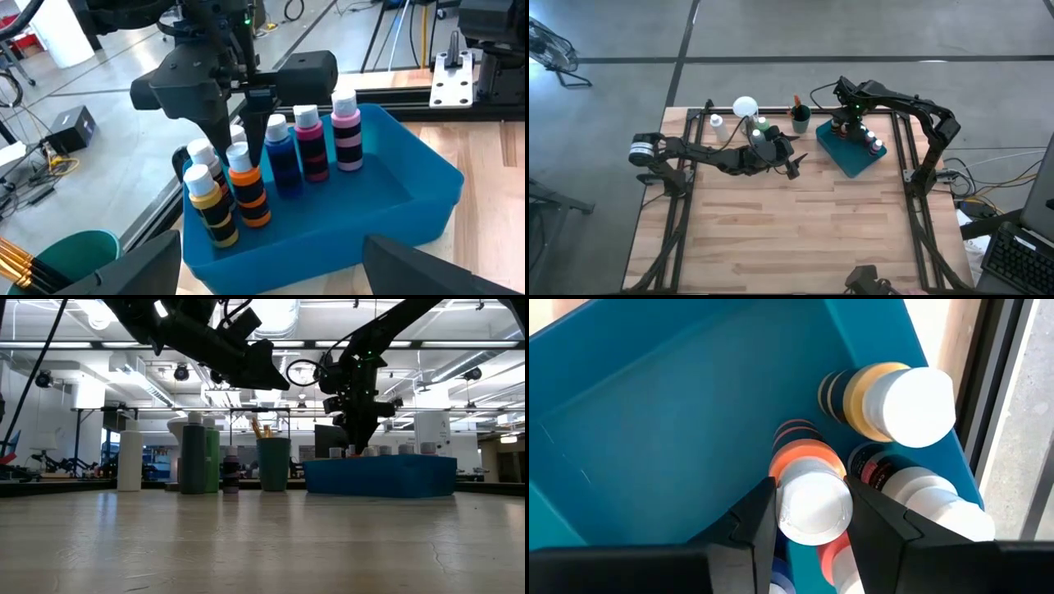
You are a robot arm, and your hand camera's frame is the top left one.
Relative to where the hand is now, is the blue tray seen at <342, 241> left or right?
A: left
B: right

B

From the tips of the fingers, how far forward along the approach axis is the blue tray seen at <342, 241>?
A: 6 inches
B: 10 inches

A

